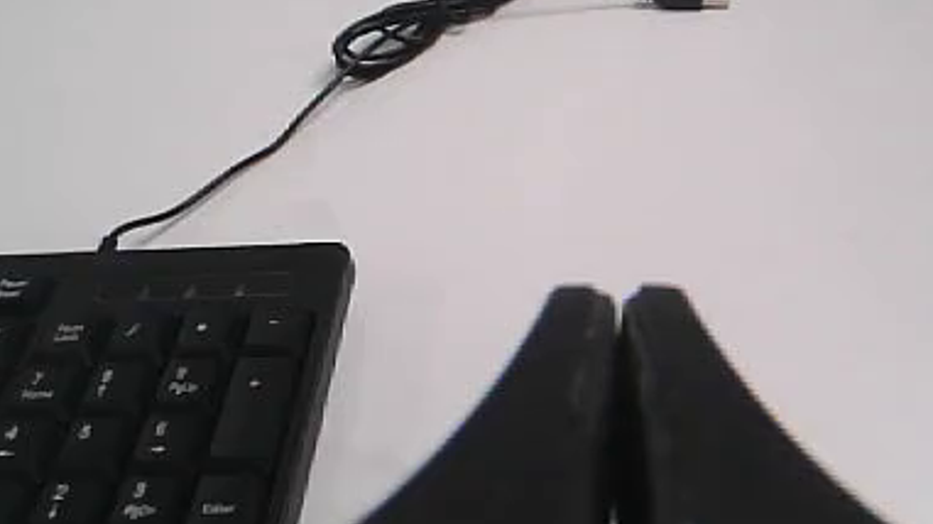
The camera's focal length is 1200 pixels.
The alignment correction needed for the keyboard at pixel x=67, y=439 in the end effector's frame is 5.4 inches to the left and 4.6 inches down.
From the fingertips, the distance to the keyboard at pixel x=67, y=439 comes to 9.5 inches.
